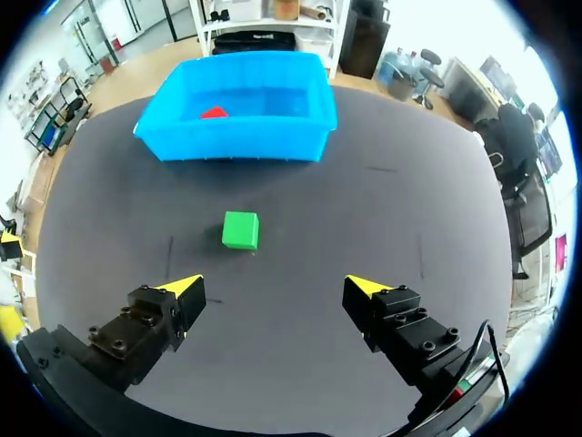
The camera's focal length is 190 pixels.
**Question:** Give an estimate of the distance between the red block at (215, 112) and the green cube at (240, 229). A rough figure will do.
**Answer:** 6 inches

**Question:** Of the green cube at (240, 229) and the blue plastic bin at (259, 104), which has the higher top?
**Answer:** The blue plastic bin

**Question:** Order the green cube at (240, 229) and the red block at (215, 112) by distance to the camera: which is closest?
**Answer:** The green cube

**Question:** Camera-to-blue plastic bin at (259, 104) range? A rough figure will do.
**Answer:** 10 inches

